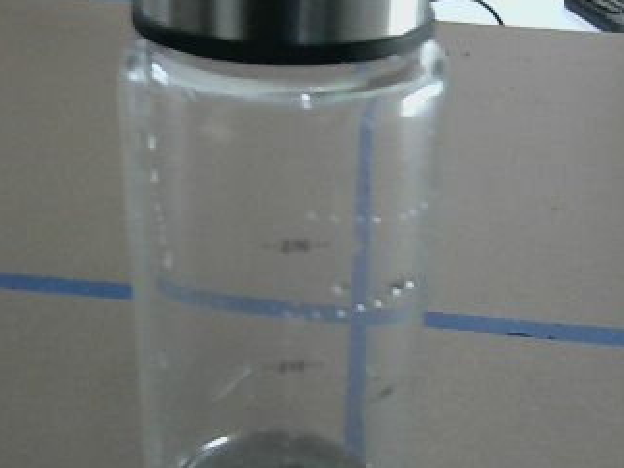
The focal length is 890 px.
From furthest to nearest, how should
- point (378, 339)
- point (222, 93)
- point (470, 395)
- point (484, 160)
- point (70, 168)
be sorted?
point (484, 160)
point (70, 168)
point (470, 395)
point (378, 339)
point (222, 93)

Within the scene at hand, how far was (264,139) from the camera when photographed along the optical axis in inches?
5.46

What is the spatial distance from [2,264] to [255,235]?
0.24 meters

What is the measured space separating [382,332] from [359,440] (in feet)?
0.08

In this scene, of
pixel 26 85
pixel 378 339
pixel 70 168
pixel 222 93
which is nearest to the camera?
pixel 222 93

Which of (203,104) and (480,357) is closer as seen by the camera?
(203,104)

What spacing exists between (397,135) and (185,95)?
0.04 meters

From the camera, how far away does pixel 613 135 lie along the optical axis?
1.667 feet

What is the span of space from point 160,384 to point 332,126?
6.3cm

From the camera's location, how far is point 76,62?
568 mm

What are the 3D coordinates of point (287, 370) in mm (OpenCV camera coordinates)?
(-4, 24, 159)

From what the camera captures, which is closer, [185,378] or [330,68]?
[330,68]

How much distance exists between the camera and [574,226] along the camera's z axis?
1.351ft

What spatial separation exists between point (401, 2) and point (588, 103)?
0.44 m

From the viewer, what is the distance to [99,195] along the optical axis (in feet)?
1.36

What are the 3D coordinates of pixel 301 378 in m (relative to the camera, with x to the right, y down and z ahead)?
(-0.002, 0.026, 0.160)

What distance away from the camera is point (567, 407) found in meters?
0.30

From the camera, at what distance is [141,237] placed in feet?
0.52

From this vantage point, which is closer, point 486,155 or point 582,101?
point 486,155

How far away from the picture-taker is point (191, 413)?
16.7cm

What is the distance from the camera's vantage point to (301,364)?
159 mm

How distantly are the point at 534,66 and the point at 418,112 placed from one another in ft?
1.59

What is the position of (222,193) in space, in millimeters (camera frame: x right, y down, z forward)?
(-14, -7, 143)
